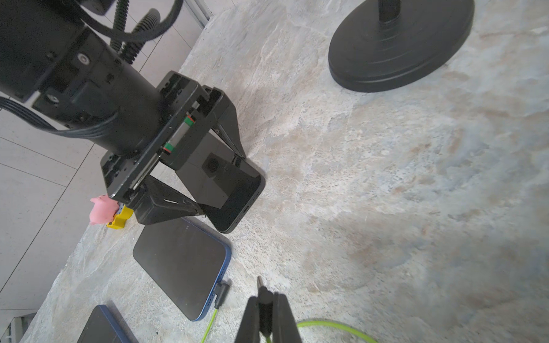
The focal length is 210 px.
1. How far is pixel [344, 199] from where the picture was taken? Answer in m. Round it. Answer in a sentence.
From the lens, pixel [344, 199] is about 0.17 meters away.
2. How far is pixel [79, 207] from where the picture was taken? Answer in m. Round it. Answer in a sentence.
In this image, the depth of pixel [79, 207] is roughly 0.41 meters.
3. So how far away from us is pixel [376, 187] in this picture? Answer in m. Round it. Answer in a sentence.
The depth of pixel [376, 187] is 0.16 meters.
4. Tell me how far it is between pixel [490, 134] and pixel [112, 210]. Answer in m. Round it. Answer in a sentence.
The Euclidean distance from pixel [490, 134] to pixel [112, 210] measures 0.44 meters.
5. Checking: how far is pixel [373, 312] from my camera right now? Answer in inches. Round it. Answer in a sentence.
The estimated depth of pixel [373, 312] from the camera is 5 inches.
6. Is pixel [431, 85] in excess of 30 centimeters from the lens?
No.
